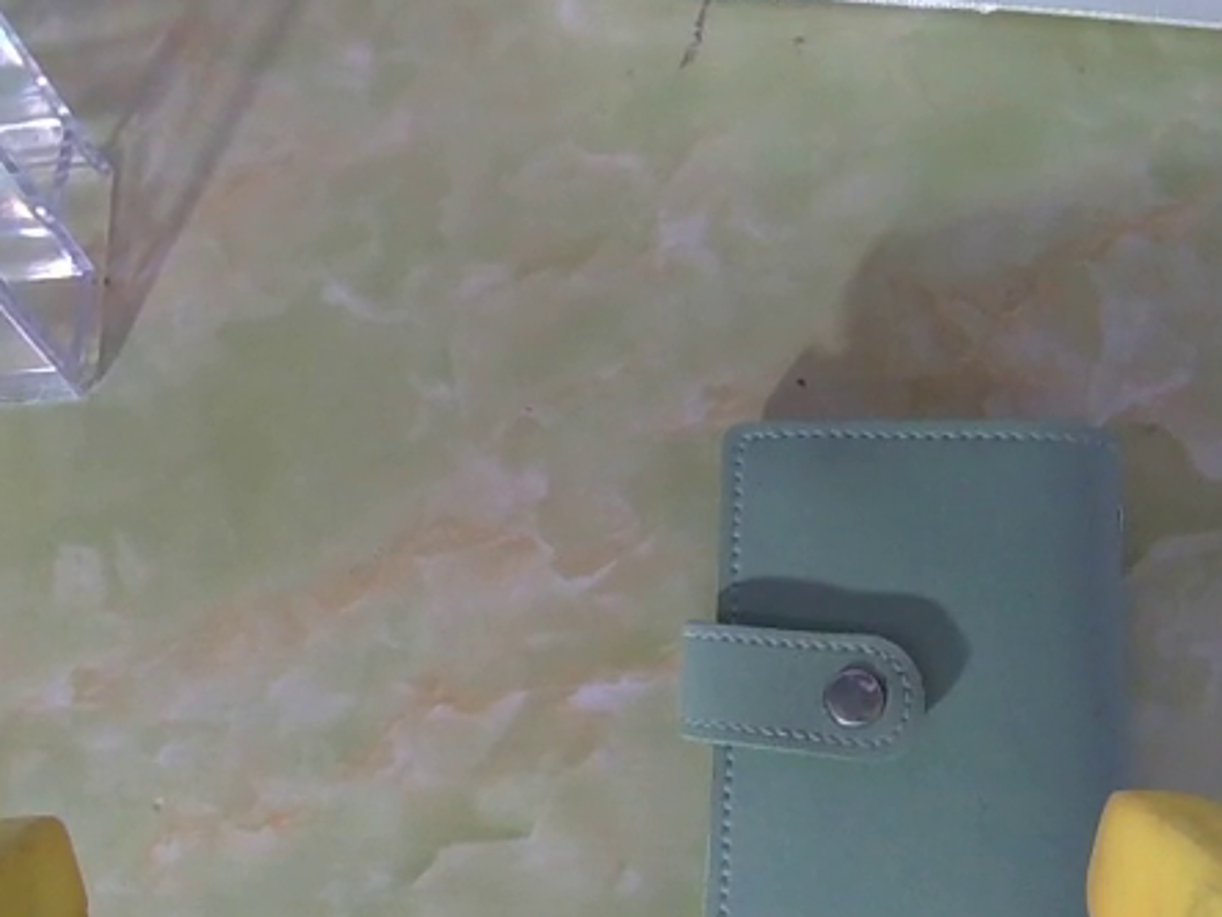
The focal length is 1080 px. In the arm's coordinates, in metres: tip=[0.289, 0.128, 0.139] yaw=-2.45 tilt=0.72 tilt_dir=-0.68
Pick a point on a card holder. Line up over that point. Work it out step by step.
Card holder: at (915, 717)
Going straight down, the gripper lands at: (694, 785)
Offset right in the picture: about 0.041 m
Offset up in the picture: about 0.012 m
Picture right, in the arm's axes = (cos(yaw), sin(yaw)) = (cos(-2.45), sin(-2.45)) = (-0.770, -0.638)
Picture up, in the arm's axes = (-sin(yaw), cos(yaw)) = (0.638, -0.770)
Move = offset right * picture right + offset up * picture up = 0.041 * (-0.770, -0.638) + 0.012 * (0.638, -0.770) = (-0.024, -0.035) m
New position = tip + move = (0.289, 0.128) + (-0.024, -0.035) = (0.265, 0.093) m
Length of the move = sqrt((-0.024)^2 + (-0.035)^2) = 0.042 m
Lined up before the move (within 0.02 m)? 0.042 >= 0.02, so no
